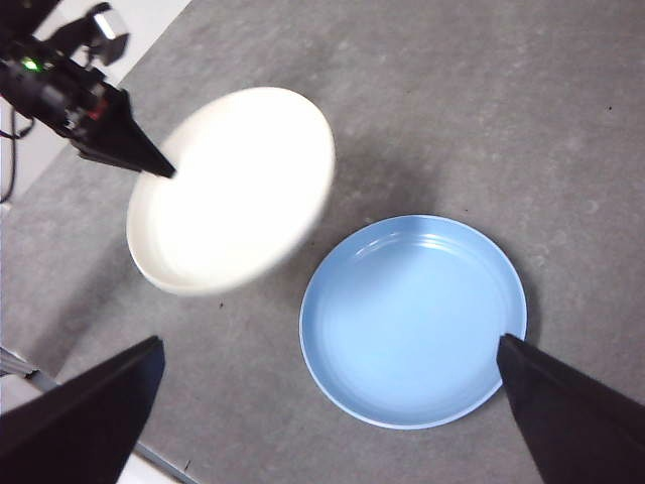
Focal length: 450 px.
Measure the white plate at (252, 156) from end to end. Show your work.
True size ~ 19.5 cm
Edge pixels: (146, 277), (316, 108)
Size in the image = sqrt((316 - 146)**2 + (277 - 108)**2) = 240 px
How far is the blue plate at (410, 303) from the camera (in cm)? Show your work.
True size ~ 19.5 cm
Edge pixels: (364, 419), (458, 223)
Size in the image = sqrt((458 - 364)**2 + (419 - 223)**2) = 217 px
Distance from the camera = focal length * true size / size in the image = 450 * 19.5 / 217 = 40.4 cm
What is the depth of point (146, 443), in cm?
44.5
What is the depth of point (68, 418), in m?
0.085
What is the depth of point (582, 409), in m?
0.087
